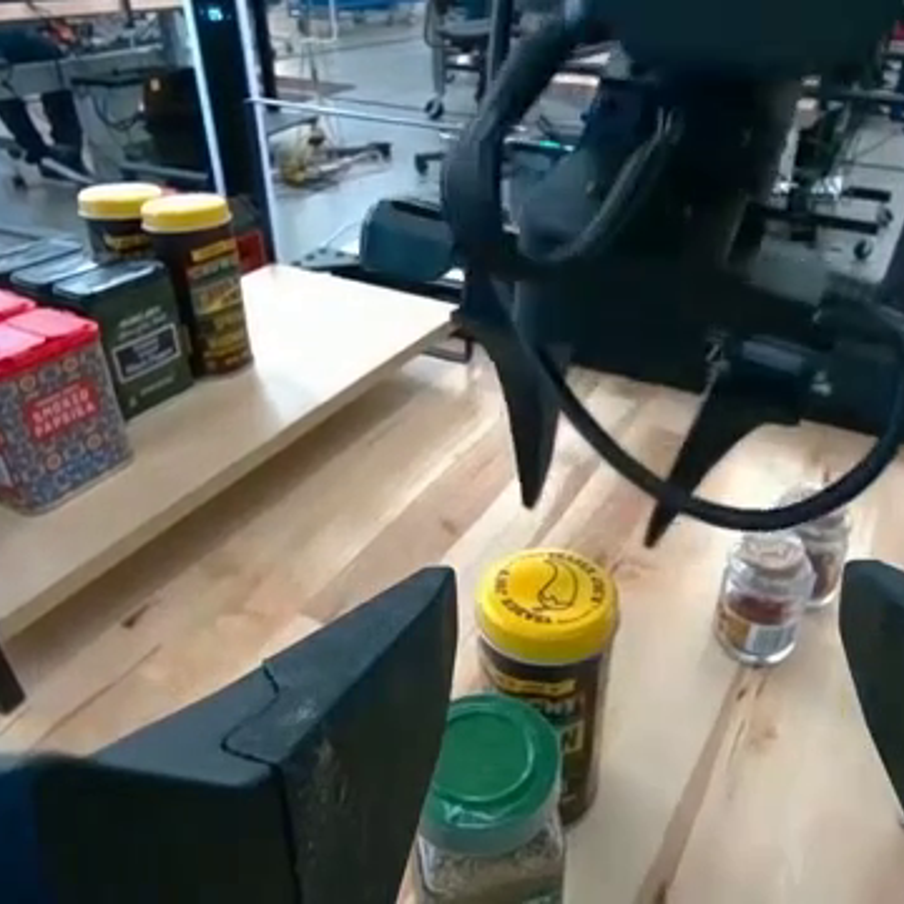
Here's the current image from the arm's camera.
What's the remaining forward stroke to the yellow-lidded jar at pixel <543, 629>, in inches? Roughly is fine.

5 inches

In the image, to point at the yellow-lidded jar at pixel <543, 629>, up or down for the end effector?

down

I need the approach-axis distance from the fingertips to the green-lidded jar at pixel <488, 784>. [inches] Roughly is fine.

3 inches

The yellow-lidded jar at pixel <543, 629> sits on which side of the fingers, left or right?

left

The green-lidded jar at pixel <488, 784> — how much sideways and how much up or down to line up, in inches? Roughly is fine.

left 1 inch and down 4 inches

